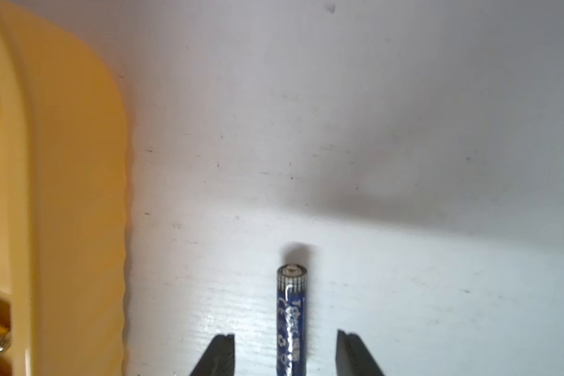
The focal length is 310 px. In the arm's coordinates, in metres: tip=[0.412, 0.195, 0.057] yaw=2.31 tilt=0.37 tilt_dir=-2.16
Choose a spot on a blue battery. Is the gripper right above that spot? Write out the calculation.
Blue battery: at (290, 326)
Spot straight below the gripper: (289, 295)
Error right in the image ≈ 0.001 m
Error up in the image ≈ -0.012 m
Image right, in the arm's axes = (cos(yaw), sin(yaw)) = (cos(2.31), sin(2.31)) = (-0.674, 0.739)
Image up, in the arm's axes = (-sin(yaw), cos(yaw)) = (-0.739, -0.674)
Move = error right * image right + error up * image up = 0.001 * (-0.674, 0.739) + (-0.012) * (-0.739, -0.674) = (0.008, 0.009) m
Target = tip + move = (0.412, 0.195) + (0.008, 0.009) = (0.420, 0.204) m
Distance to move = sqrt(0.008^2 + 0.009^2) = 0.012 m
Lined up (within 0.02 m)? 0.012 < 0.02, so yes
